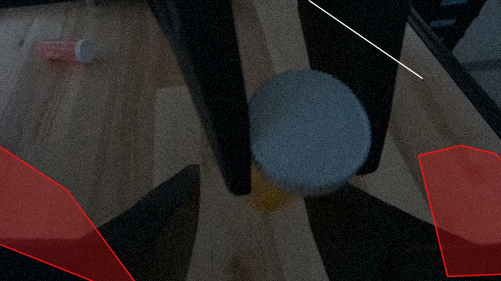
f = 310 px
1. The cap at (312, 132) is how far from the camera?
6.7cm
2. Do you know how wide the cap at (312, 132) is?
2.6cm
